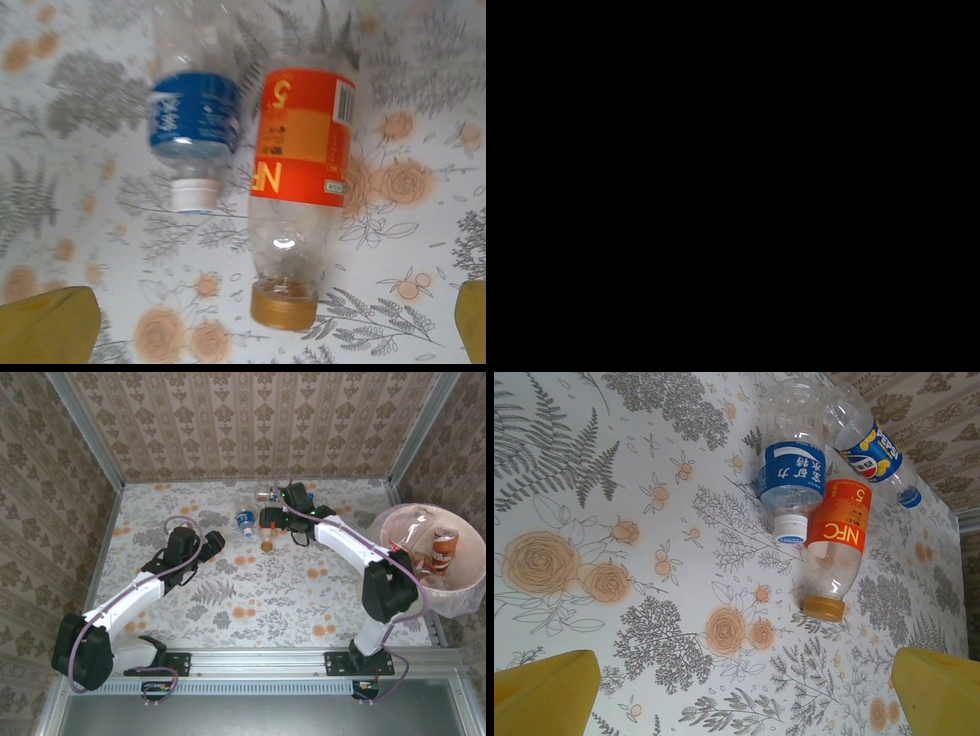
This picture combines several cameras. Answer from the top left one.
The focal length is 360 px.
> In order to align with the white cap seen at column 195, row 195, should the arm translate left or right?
left
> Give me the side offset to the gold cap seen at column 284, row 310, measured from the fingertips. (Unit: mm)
6 mm right
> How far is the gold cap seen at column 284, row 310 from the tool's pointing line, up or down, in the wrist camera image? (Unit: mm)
88 mm down
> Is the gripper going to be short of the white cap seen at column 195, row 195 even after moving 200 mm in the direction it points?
no
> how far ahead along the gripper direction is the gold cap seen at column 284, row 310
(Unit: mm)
79 mm
